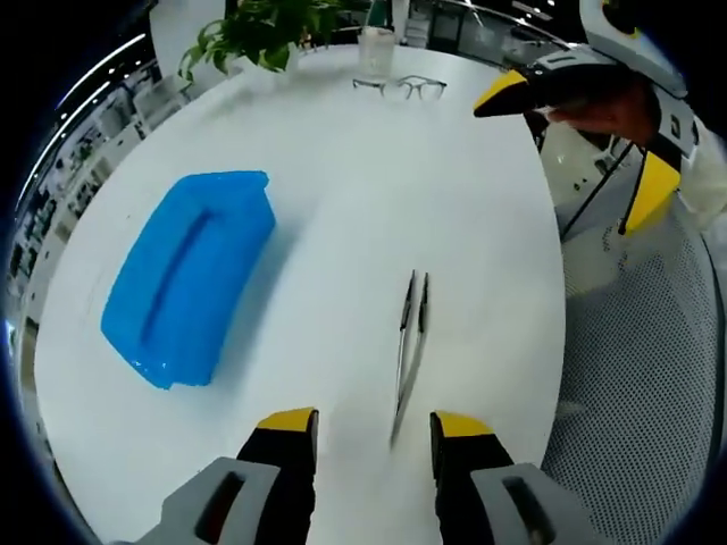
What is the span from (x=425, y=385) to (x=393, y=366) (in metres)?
0.025

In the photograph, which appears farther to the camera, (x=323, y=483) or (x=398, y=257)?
(x=398, y=257)

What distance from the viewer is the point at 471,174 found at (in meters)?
0.234

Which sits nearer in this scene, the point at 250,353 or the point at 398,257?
the point at 250,353

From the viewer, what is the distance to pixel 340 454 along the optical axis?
0.125 m

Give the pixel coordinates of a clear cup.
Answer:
(375, 50)

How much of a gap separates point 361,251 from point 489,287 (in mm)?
105

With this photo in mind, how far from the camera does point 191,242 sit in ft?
0.598

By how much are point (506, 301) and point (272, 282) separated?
18.4 cm

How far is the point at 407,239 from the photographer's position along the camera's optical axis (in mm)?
191

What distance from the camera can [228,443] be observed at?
0.120 metres

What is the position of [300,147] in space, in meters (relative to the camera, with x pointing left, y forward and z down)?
(0.095, 0.246, -0.184)

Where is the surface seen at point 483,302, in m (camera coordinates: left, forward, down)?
(-0.081, 0.170, 0.006)

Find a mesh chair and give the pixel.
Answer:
[648,375]

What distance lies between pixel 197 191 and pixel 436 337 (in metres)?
0.256

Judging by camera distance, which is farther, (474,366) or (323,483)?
(474,366)

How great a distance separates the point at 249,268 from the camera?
170 mm

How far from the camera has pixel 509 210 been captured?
8.43 inches

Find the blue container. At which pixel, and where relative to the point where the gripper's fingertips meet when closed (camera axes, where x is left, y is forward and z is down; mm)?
[186,274], offset (178, 53, -77)

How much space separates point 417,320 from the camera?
163 mm
